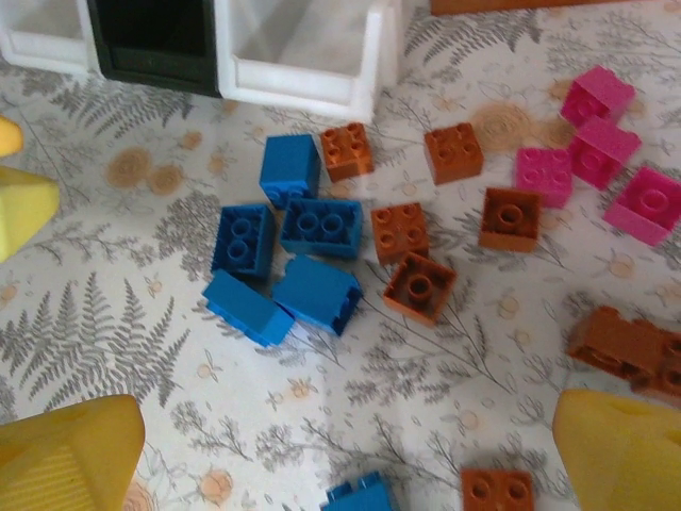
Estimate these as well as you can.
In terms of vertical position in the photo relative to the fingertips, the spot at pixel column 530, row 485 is further down.
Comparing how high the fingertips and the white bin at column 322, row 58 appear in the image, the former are lower.
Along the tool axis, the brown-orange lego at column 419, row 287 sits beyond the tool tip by 141 millimeters.
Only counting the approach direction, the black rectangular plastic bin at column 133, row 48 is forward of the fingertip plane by 299 millimeters.
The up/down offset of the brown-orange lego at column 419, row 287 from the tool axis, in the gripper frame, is 47 millimeters down.
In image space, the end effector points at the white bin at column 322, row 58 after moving up.
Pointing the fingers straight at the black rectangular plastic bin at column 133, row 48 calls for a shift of 167 millimeters left and 82 millimeters up.
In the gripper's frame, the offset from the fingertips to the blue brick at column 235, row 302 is 62 millimeters left, 54 millimeters down and 136 millimeters forward.
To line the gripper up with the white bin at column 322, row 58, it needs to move 16 millimeters left.
